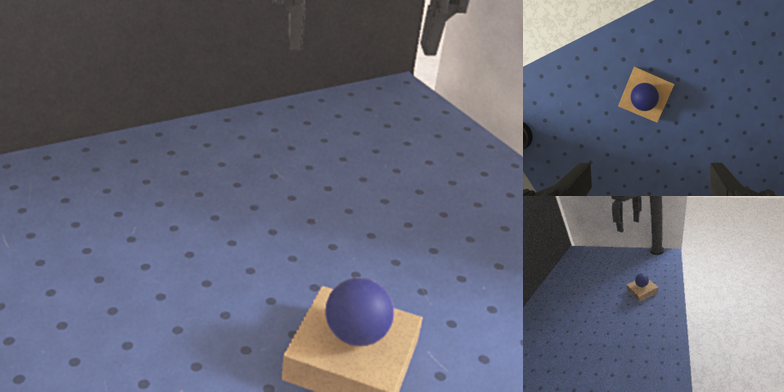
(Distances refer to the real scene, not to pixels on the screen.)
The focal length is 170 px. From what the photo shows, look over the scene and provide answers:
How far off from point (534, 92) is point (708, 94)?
1.569ft

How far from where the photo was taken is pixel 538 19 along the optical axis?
125.4 cm

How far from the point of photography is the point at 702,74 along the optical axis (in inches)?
17.87

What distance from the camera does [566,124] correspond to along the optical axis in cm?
48.1

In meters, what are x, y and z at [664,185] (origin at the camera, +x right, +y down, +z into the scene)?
(0.033, 0.263, 0.501)

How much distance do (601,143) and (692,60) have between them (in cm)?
34.7

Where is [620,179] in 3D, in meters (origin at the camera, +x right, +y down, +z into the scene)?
(-0.098, 0.244, 0.501)

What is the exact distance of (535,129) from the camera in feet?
1.59

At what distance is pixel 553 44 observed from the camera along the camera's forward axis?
1.28 m

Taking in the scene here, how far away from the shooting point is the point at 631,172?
497 millimetres

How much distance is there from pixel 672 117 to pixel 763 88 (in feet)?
0.86

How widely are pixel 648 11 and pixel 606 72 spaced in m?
0.19

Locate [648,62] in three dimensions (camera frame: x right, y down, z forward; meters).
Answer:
(-0.012, -0.095, 0.453)

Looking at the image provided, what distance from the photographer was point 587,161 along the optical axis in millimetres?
495

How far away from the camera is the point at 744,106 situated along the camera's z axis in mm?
463

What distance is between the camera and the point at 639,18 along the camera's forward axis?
43.8 cm

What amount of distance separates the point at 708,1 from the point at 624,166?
1.667 feet

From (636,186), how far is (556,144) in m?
0.26
